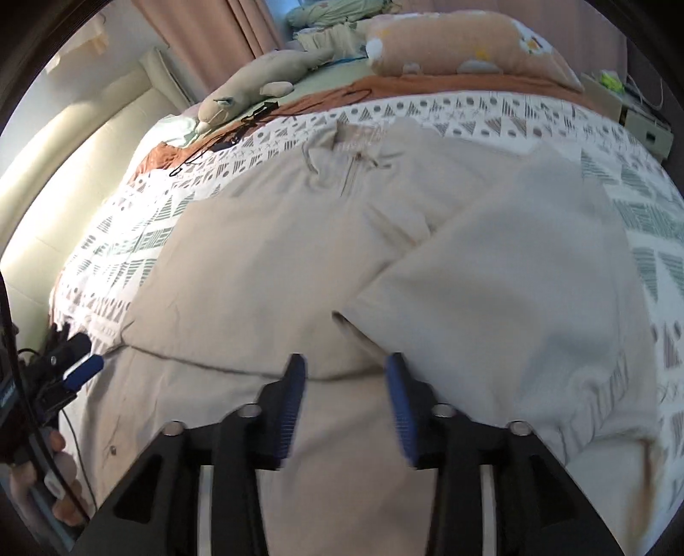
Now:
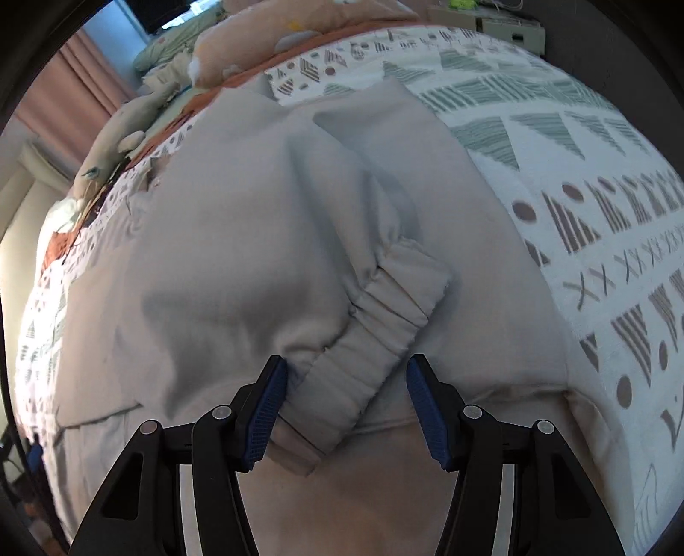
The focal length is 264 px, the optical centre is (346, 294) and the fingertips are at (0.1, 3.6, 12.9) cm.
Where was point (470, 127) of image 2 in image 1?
[638, 252]
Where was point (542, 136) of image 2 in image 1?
[671, 278]
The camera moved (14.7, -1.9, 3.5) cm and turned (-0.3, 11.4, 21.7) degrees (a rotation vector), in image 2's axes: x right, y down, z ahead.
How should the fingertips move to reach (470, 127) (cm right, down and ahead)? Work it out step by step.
Same point in image 1: (638, 252)
Lens distortion: too large to triangulate
Estimated depth: about 16.7 cm
Right of the camera: about 10.3 cm
Down from the camera: about -13.8 cm
Offset = (right, down, depth) - fingertips = (10.3, -13.8, 16.7) - (0.1, 3.6, 12.9) = (10.2, -17.4, 3.8) cm
Between the fingers? no
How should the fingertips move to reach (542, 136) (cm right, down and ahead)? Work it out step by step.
Same point in image 1: (671, 278)
Lens distortion: too large to triangulate
Estimated depth: about 14.4 cm
Right of the camera: about 16.5 cm
Down from the camera: about -13.3 cm
Offset = (right, down, depth) - fingertips = (16.5, -13.3, 14.4) - (0.1, 3.6, 12.9) = (16.4, -16.9, 1.5) cm
Between the fingers? no
